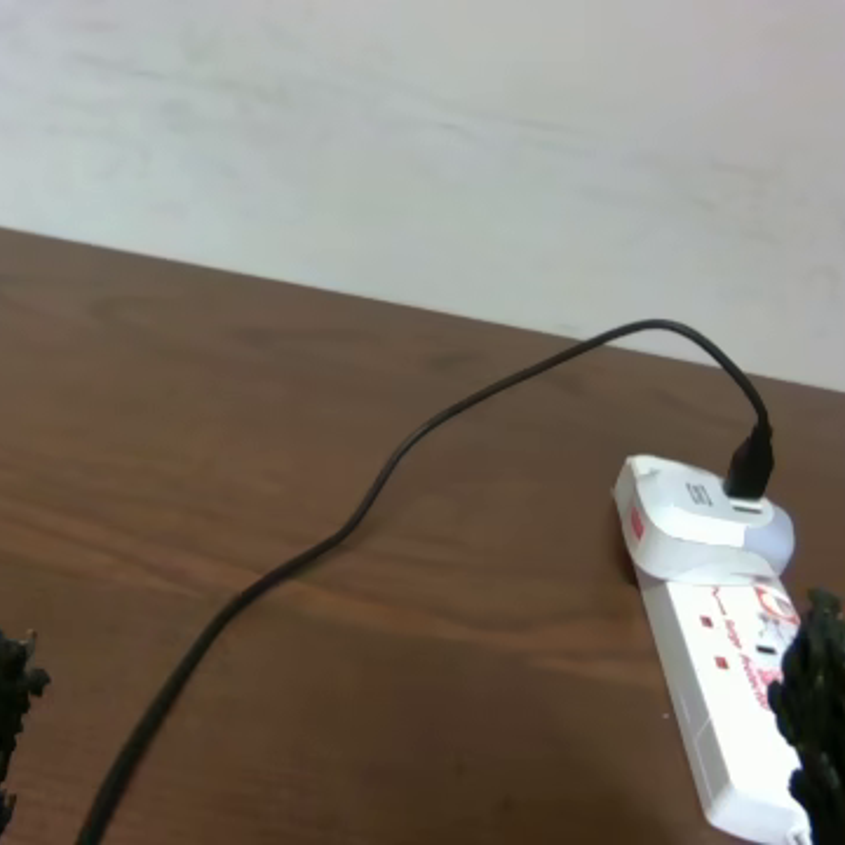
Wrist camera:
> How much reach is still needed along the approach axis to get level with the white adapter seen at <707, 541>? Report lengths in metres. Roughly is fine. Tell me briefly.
The approach-axis offset between the TCP and the white adapter seen at <707, 541> is 0.21 m.
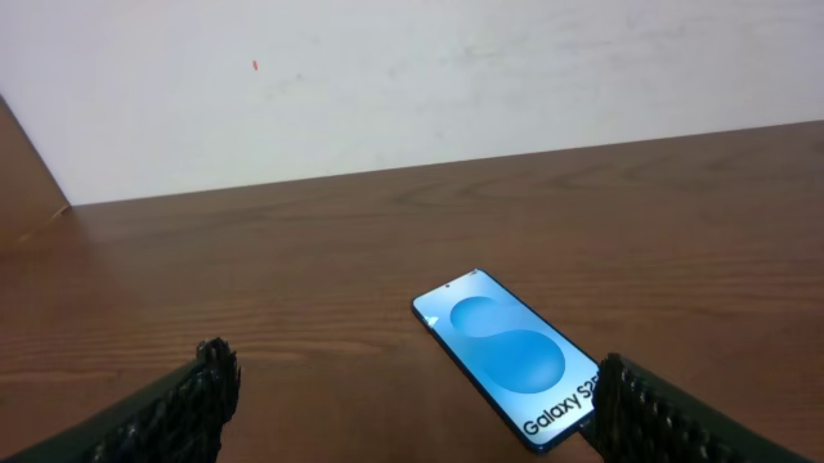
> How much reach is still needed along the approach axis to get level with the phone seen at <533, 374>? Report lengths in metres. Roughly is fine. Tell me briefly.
The approach-axis offset between the TCP and the phone seen at <533, 374> is 0.13 m.
